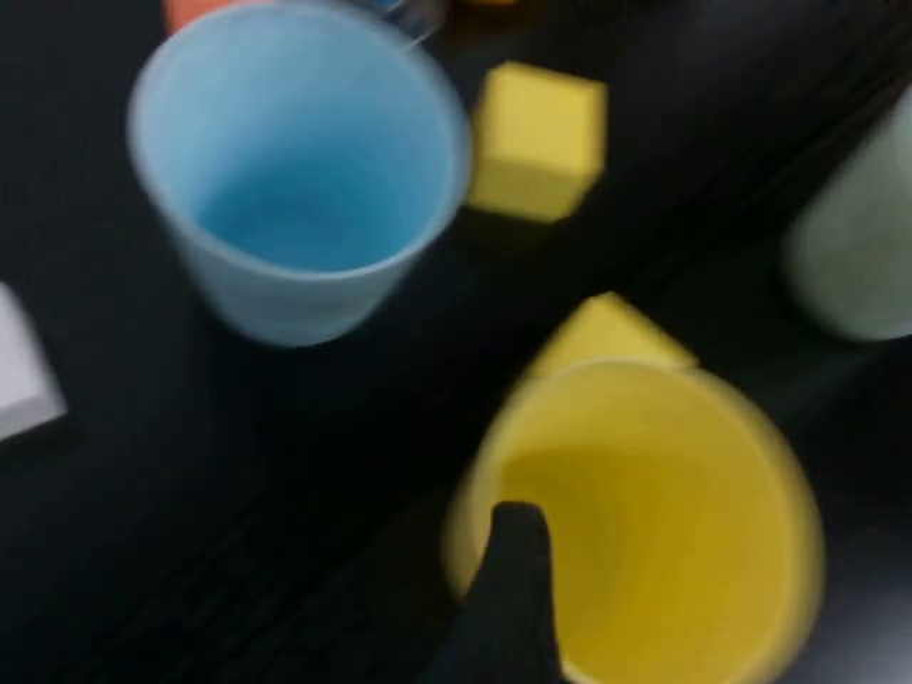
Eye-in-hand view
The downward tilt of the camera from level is 64 deg.
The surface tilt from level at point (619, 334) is 10 deg.
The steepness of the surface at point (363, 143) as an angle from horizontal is 86 deg.
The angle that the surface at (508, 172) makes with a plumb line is 6 deg.
